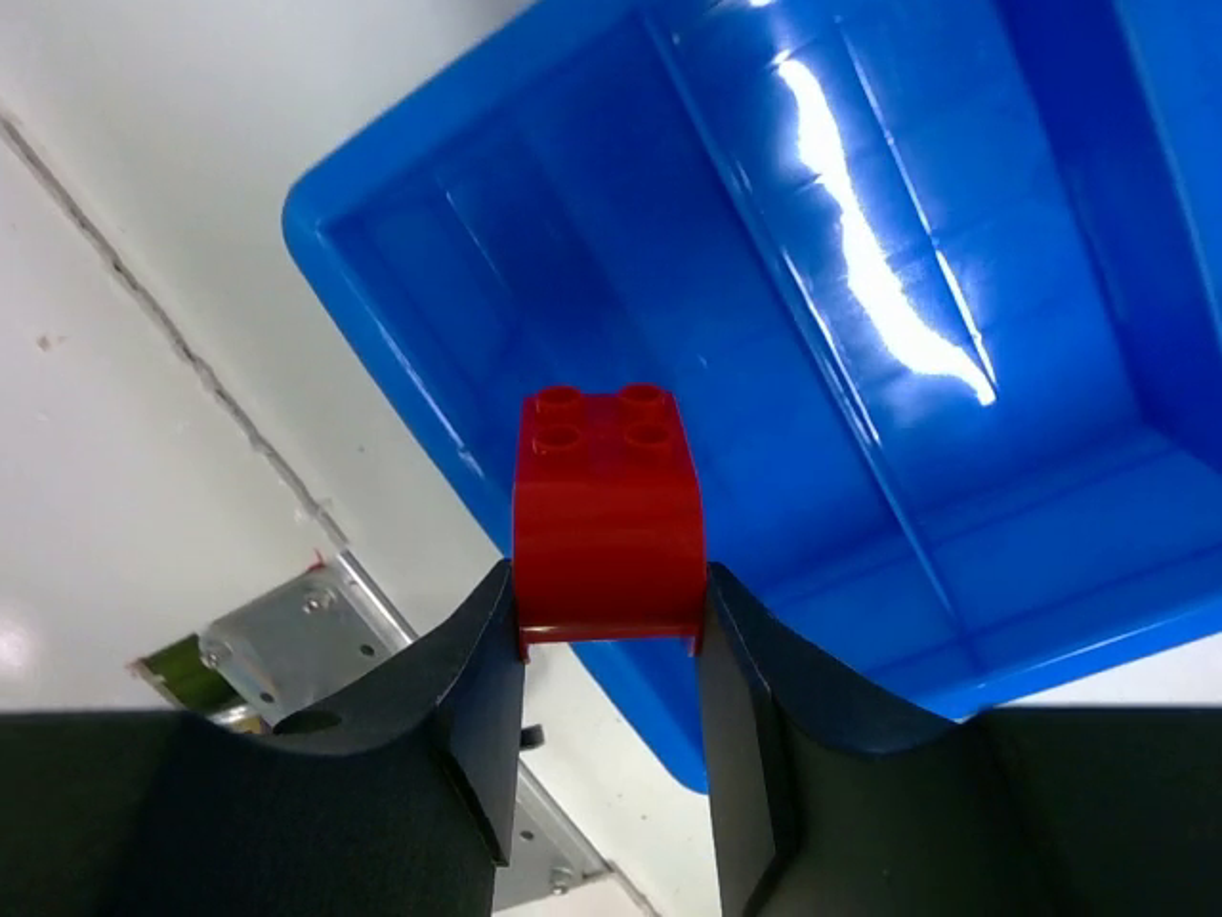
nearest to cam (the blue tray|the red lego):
The red lego.
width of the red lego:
3.2 centimeters.
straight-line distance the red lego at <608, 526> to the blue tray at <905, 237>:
15.3 centimeters.
